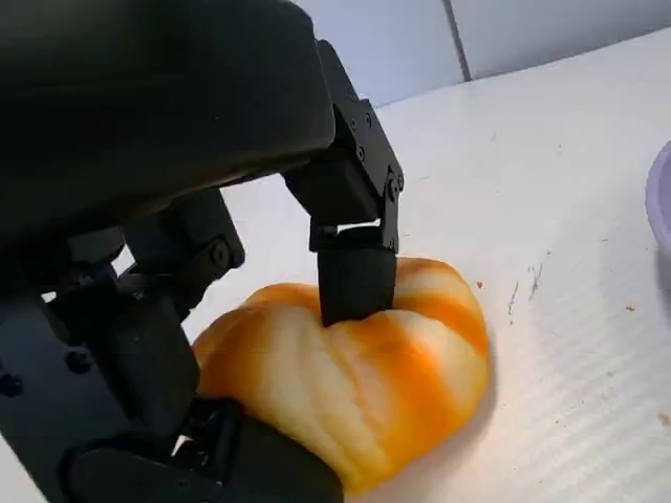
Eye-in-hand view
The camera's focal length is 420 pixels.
Depth of the point at column 536, row 223 minus depth of the point at column 609, row 439? Answer in cm. Number only.
8.8
Depth of the point at column 441, row 85 minus depth of the point at column 548, row 175? Answer in cm. Number only.
23.1
Depth of the point at column 452, row 25 minus depth of the point at column 456, row 242? Answer in cm. Number only.
19.6
the camera and the point at column 492, row 186 less than 10 centimetres apart?
No.
Tell me the distance between the point at column 452, row 25 and the point at column 609, row 439. Answer in cm. Number only.
40.6
Please compute the straight-line distance between the point at column 536, row 223 and the point at column 456, row 242. Answer in cm. Number only.
3.8
